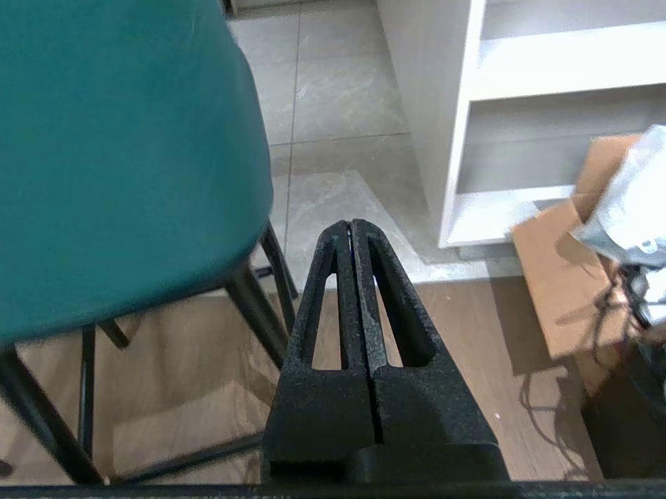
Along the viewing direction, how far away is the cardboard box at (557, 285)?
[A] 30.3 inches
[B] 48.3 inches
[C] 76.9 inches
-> A
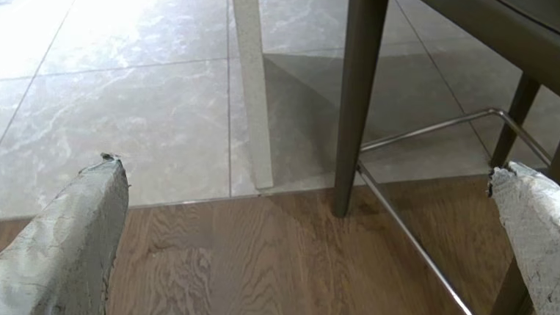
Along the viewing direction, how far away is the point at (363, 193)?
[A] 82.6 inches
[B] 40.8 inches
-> B
